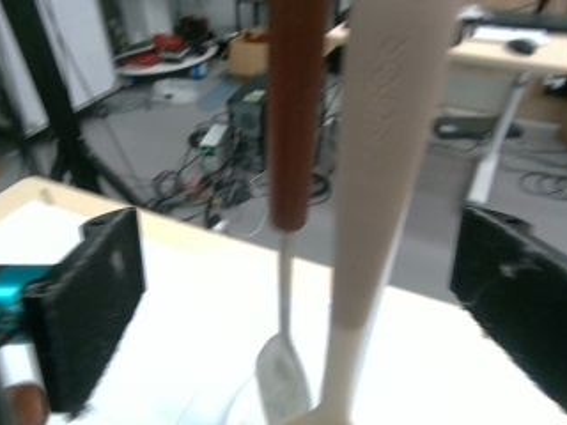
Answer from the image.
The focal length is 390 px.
The pale handle at (385, 177) and the brown handle at (293, 114) differ in depth, and the closer of them is the pale handle.
Measured in 3D, the distance from the pale handle at (385, 177) to the spot at (149, 96) is 273 centimeters.
The estimated depth of the spot at (147, 186) from the camera is 178 centimeters.
The spot at (566, 181) appears at a camera distance of 180 centimeters.
When the spot at (406, 275) and the spot at (426, 330) are compared by distance to the camera, the closer is the spot at (426, 330).
Of the spot at (170, 179) and the spot at (149, 96), the camera is closer to the spot at (170, 179).
